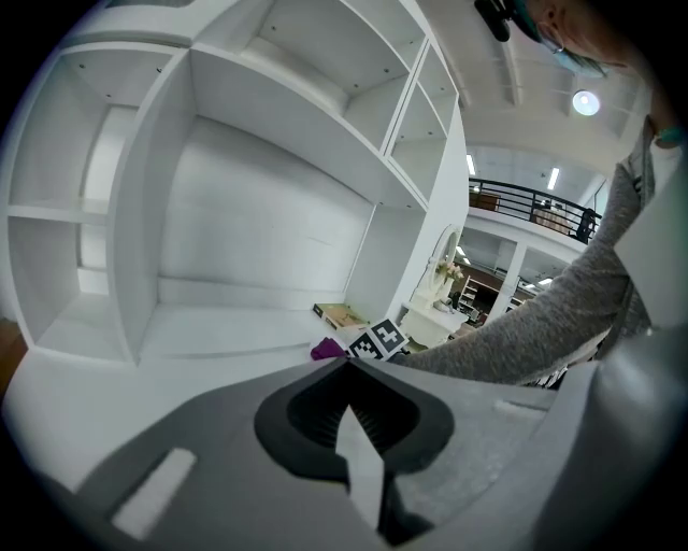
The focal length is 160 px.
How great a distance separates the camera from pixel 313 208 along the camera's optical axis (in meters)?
0.519

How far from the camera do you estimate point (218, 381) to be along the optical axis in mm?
224

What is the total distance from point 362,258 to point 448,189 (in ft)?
3.672

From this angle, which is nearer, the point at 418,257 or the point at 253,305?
the point at 253,305

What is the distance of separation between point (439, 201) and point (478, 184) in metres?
3.582

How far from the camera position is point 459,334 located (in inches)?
48.16

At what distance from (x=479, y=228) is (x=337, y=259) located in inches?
150.12

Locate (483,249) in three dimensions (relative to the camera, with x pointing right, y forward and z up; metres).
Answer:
(4.006, 3.879, 0.826)

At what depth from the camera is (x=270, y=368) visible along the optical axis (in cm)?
31.1

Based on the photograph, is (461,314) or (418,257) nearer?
(418,257)

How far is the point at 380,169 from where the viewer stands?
35.5 cm

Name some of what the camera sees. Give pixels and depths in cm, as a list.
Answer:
- cloth (325,349): 37.9 cm
- book (342,316): 62.3 cm

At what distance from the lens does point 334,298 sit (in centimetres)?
72.0

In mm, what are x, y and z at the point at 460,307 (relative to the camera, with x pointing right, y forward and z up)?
(4152, 5126, -1091)

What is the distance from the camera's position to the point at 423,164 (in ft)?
1.666

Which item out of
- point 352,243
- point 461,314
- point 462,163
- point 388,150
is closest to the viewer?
point 388,150

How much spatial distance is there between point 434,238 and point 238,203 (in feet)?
4.517

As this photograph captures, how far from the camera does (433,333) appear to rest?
43.59 inches
